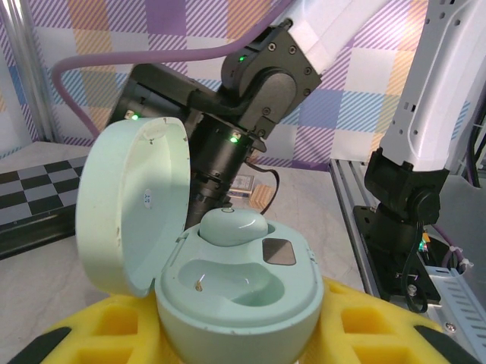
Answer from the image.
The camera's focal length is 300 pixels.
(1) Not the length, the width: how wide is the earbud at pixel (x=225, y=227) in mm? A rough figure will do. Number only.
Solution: 11
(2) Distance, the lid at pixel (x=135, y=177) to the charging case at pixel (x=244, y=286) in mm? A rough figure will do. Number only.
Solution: 37
